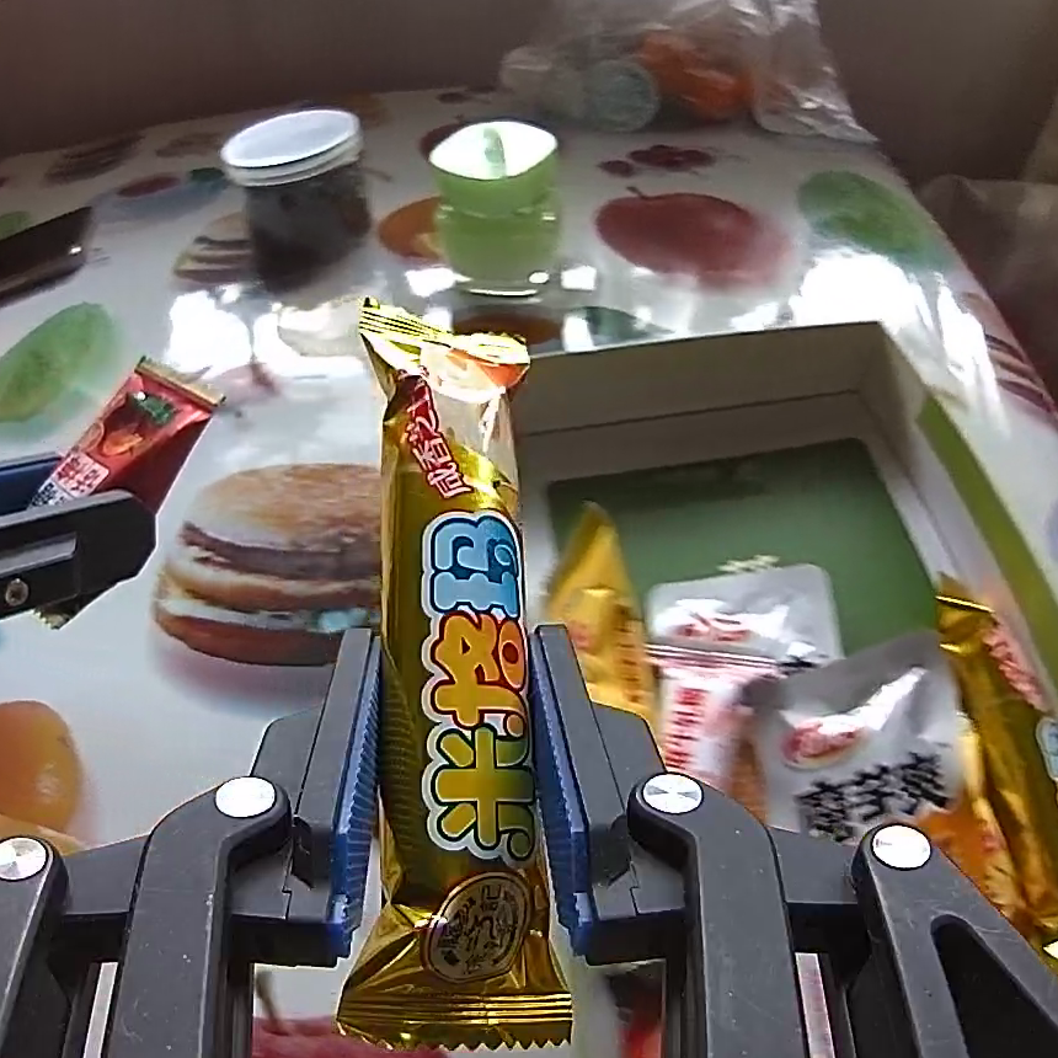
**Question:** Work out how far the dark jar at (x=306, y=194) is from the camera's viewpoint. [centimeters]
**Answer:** 34.8

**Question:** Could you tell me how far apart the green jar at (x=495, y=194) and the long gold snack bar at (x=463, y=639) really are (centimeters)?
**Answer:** 22.9

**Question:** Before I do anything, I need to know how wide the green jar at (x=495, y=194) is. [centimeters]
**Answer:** 5.3

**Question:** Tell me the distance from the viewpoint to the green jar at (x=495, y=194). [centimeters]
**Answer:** 29.4

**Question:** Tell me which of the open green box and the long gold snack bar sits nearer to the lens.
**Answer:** long gold snack bar

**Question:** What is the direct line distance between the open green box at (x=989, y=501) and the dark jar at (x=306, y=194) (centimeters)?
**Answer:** 31.6

